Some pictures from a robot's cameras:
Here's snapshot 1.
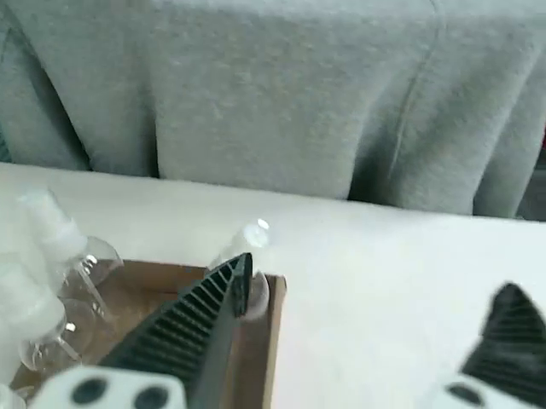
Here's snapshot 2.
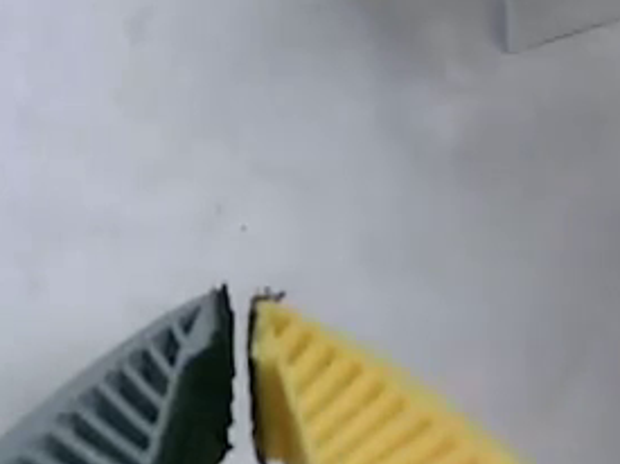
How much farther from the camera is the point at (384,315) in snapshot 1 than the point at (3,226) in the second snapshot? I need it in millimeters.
93 millimetres
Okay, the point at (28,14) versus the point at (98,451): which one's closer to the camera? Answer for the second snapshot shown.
the point at (98,451)
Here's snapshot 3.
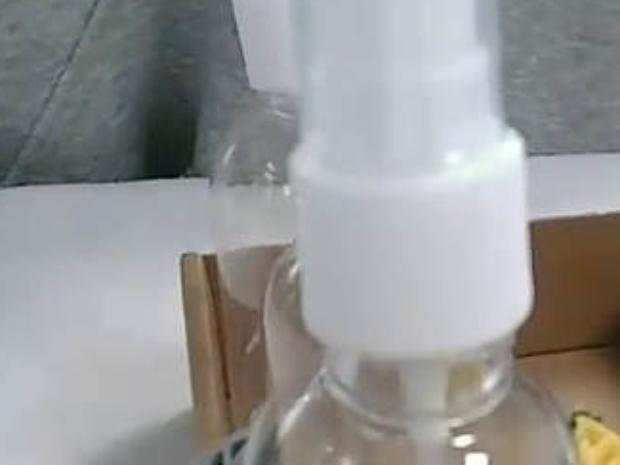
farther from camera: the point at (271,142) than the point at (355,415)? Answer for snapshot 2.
yes
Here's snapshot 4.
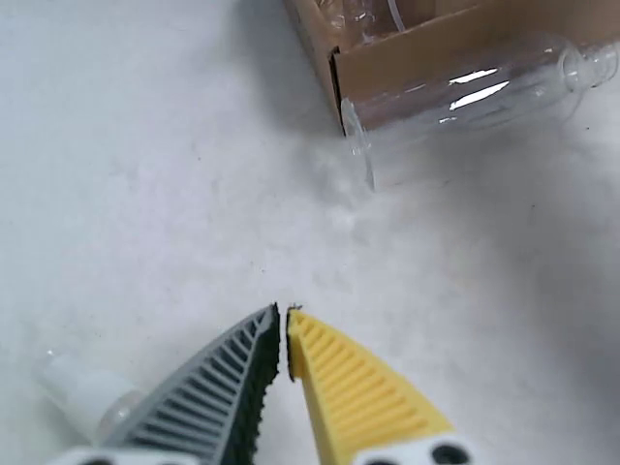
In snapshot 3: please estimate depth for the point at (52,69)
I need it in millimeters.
roughly 337 millimetres
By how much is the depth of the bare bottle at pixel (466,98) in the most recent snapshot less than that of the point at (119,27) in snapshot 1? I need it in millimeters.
51 millimetres
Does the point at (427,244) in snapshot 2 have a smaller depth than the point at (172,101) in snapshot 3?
yes
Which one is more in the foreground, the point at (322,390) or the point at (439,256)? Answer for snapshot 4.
the point at (322,390)
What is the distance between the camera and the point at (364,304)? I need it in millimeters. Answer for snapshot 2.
roughly 186 millimetres
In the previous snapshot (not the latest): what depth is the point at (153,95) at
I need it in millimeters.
roughly 347 millimetres
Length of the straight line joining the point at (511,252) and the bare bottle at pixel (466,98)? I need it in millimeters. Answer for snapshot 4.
roughly 82 millimetres
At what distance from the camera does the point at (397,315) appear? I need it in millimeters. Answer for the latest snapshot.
roughly 175 millimetres
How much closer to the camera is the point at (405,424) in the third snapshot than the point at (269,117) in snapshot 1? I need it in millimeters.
208 millimetres
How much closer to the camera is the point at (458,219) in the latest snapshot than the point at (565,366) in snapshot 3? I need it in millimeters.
65 millimetres
